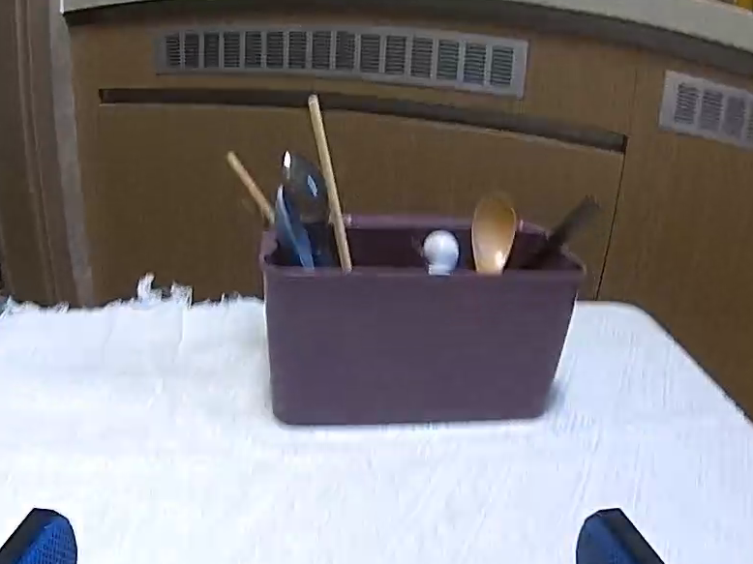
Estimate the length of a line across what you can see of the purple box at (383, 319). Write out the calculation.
Actual size ~ 17.6 cm
Opposite edges: (267, 322), (570, 316)
Size in pixels = sqrt((570 - 267)**2 + (322 - 316)**2) = 303 px
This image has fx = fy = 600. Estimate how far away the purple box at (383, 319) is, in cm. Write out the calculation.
Distance from the camera = focal length * actual size / size in pixels = 600 * 17.6 / 303 = 34.9 cm
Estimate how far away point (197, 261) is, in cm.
106.8
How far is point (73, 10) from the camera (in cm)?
88.7
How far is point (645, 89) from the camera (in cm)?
66.5
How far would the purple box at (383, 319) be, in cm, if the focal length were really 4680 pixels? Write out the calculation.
Distance from the camera = focal length * actual size / size in pixels = 4680 * 17.6 / 303 = 271.8 cm
